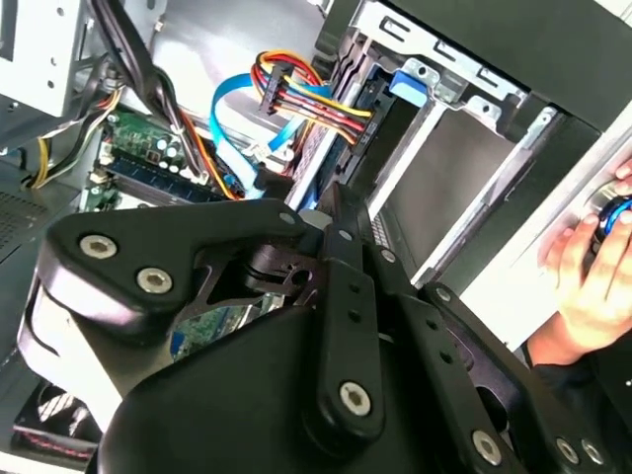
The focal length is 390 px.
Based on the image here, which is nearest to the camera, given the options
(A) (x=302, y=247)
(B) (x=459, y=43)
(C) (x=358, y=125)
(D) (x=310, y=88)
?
(A) (x=302, y=247)

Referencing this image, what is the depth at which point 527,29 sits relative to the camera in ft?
0.49

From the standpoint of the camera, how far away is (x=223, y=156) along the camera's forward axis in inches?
6.23

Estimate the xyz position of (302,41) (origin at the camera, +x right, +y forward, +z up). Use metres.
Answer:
(-0.010, 0.305, 0.152)

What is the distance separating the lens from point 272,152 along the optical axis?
0.30 metres

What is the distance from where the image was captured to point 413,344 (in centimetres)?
8.8

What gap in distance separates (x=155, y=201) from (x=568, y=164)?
0.31 meters

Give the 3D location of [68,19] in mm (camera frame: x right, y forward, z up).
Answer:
(-98, 153, 85)

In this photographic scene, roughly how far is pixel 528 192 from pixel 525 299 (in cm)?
32.1

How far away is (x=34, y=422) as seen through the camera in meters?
0.31

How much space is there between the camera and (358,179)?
0.666ft

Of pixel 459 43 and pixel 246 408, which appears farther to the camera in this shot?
pixel 459 43

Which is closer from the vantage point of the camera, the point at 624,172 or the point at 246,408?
the point at 246,408

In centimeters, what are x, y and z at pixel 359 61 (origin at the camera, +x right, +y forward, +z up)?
(2.5, 21.5, 9.6)

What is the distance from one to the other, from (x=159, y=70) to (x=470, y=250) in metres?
0.22

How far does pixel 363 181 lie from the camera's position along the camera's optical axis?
20.4 cm

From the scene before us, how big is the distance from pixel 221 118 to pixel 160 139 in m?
0.05

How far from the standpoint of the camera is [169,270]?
7.4cm

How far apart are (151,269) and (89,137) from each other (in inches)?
12.14

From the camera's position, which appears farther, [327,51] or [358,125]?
[358,125]

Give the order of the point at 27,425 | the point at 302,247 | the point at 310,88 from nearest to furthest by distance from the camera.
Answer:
1. the point at 302,247
2. the point at 310,88
3. the point at 27,425

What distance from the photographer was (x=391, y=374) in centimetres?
8.4
